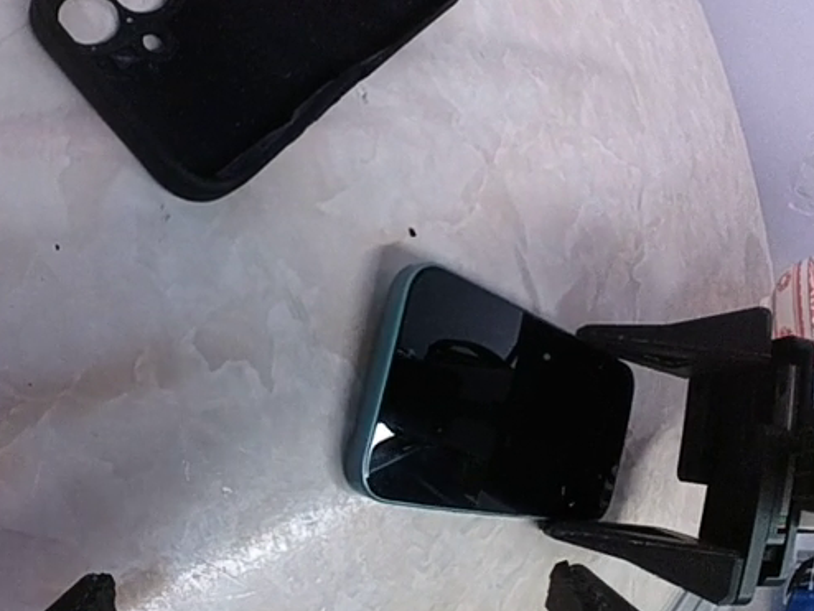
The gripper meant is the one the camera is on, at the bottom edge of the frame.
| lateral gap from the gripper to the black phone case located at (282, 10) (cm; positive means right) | -1.4 |
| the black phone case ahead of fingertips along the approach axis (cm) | 11.8 |
